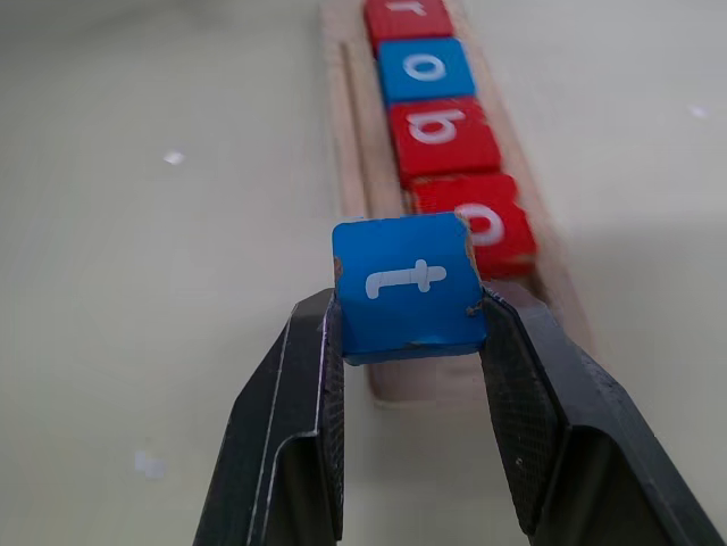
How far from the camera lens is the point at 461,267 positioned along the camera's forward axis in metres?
0.09

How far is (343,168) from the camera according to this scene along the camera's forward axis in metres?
0.14

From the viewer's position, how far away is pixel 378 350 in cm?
8.8

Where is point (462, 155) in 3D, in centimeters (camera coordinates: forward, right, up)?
(13.5, 3.2, 3.5)

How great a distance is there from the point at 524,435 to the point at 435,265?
1.51 inches

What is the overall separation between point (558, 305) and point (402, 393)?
0.157 feet

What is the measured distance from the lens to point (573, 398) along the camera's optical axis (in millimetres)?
60

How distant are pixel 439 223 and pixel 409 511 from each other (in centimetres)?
5.8

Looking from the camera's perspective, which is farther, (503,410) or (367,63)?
(367,63)

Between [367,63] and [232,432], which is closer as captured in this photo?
[232,432]

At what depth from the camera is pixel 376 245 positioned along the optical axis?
0.10 m

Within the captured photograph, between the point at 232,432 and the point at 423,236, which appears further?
the point at 423,236

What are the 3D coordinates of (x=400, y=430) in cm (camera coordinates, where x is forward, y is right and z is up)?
(9.9, 0.9, -3.5)

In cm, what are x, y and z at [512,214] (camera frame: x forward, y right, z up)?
(12.4, 4.3, 1.6)

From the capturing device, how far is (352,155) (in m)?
0.14

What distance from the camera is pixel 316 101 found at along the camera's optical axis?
0.503 feet

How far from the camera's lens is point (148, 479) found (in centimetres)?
10.1

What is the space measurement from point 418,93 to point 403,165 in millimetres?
31

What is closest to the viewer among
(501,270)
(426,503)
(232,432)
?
(232,432)

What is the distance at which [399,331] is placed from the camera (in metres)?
0.09

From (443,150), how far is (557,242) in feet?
0.14

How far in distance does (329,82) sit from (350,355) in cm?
10.6

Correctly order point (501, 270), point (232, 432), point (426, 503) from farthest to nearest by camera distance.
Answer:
point (501, 270)
point (426, 503)
point (232, 432)
